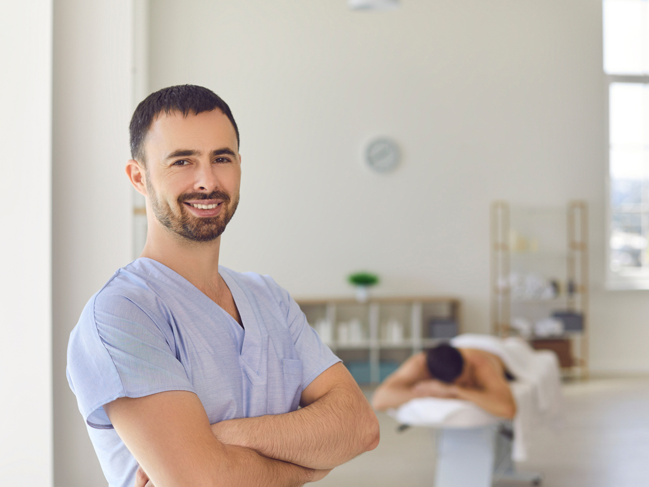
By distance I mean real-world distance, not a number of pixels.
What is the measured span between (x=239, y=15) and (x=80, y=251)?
169 inches

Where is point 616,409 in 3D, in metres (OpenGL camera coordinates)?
(2.10, -1.19, -4.68)

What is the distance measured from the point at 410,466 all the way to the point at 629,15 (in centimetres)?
480

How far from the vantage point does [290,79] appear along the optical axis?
17.9ft

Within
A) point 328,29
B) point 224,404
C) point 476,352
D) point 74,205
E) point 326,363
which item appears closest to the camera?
point 224,404

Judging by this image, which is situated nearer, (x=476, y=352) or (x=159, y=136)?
(x=159, y=136)

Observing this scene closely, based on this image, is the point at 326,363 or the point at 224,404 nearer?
the point at 224,404

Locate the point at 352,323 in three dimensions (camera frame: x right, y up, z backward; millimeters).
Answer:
(227, -660, -5327)

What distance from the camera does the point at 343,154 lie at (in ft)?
18.3

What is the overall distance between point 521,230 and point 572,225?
0.48 m

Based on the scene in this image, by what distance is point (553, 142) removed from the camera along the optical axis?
230 inches

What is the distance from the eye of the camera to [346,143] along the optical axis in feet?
18.3

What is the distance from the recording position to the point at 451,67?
567 cm

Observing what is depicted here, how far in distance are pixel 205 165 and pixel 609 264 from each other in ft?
18.8

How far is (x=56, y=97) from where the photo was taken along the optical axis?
1531 mm

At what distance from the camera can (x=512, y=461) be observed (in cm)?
339

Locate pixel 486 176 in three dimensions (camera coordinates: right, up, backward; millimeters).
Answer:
(1439, 592, -5754)

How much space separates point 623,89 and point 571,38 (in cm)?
71

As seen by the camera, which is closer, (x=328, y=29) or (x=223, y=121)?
(x=223, y=121)

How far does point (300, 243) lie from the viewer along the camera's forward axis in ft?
18.1

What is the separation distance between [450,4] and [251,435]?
17.8 feet

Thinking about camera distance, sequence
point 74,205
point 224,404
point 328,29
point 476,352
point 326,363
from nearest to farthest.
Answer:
point 224,404, point 326,363, point 74,205, point 476,352, point 328,29

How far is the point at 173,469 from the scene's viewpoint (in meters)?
0.84
